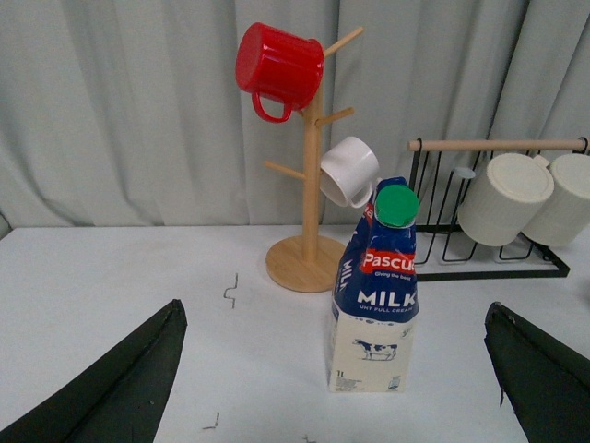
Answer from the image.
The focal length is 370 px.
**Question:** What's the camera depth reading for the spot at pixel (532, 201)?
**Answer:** 405 mm.

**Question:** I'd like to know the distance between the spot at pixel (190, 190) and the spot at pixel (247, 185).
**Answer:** 92 mm.

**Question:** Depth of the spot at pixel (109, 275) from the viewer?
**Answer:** 524 mm.

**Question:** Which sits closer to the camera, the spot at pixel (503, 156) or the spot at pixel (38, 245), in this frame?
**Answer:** The spot at pixel (503, 156).

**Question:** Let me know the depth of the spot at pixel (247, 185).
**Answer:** 571 mm.

